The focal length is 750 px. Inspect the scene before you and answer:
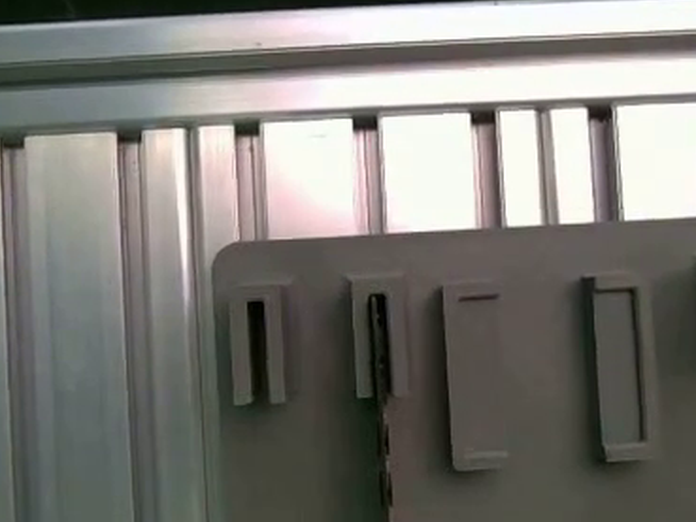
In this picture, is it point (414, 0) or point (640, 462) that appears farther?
point (414, 0)

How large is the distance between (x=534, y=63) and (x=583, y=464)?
0.134m

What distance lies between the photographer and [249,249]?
0.791 feet

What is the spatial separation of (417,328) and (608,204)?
0.079 meters

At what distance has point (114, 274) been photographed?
0.808ft

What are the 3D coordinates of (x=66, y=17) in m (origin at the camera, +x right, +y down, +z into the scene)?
(-0.409, -0.354, 1.091)

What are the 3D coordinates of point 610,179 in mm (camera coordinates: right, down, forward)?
(89, -27, 252)

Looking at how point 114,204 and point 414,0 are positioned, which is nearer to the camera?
point 114,204

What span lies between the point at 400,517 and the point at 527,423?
0.051 m

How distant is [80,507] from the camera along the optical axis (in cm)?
24.3

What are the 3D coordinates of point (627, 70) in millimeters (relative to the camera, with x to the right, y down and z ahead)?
(94, -64, 251)

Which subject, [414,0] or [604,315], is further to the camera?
[414,0]

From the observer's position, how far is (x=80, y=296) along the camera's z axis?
0.807 ft

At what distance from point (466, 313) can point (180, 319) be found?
93 mm

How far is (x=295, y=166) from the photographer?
0.248 meters

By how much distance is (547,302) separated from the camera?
240 mm

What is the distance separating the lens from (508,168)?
24.9cm

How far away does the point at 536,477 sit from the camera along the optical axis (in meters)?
0.238

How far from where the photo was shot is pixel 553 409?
0.785 ft

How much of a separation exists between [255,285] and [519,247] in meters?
0.086
